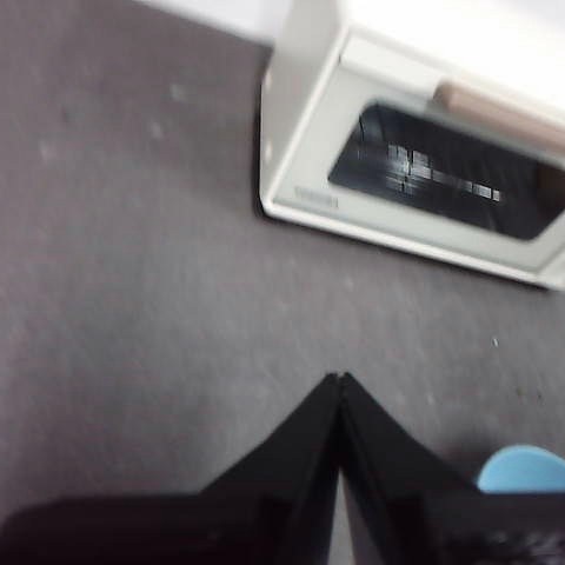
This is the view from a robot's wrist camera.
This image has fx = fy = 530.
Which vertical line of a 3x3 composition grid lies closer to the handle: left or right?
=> right
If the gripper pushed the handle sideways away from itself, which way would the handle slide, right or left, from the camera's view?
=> right
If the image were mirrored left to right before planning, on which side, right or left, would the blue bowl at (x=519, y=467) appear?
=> left
